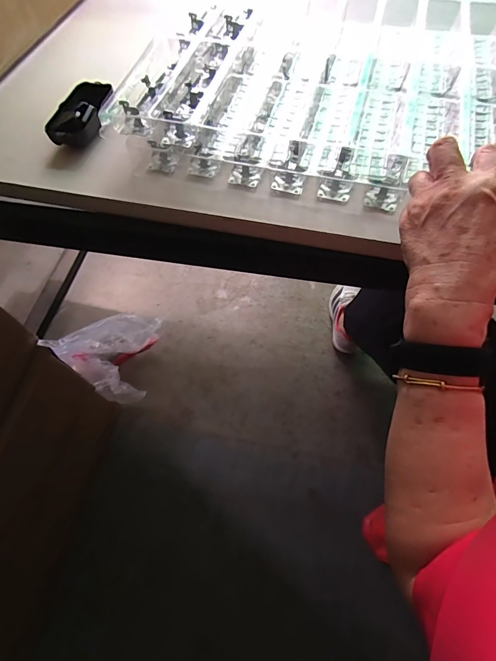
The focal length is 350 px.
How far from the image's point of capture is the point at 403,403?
285 mm

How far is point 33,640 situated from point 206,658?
33.8 cm

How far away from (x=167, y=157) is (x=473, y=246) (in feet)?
1.11

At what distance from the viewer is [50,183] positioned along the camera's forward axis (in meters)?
0.41

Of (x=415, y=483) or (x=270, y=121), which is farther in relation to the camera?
(x=270, y=121)

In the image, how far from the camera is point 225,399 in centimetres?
102.3

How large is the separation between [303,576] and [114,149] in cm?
94.1

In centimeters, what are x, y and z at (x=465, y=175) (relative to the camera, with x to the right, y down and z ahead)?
(16.9, -12.1, 27.4)

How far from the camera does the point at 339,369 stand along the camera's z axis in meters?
1.06

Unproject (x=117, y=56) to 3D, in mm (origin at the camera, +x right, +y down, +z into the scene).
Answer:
(-213, -445, 574)

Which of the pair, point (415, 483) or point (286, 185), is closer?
point (415, 483)

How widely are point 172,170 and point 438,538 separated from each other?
0.44 m

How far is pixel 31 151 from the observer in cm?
45.1

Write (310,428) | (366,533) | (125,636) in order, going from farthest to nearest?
(310,428)
(366,533)
(125,636)

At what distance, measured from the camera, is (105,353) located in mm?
1005

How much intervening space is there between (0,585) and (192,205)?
75.2 centimetres

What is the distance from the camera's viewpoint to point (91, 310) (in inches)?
46.30

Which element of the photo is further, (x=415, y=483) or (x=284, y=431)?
(x=284, y=431)

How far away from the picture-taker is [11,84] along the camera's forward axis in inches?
19.65

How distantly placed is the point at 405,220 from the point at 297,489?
793 millimetres

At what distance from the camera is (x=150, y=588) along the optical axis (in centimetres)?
79.2

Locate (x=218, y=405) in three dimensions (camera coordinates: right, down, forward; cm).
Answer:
(-8.4, 21.6, 101.9)

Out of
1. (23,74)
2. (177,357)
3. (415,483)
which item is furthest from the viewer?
(177,357)
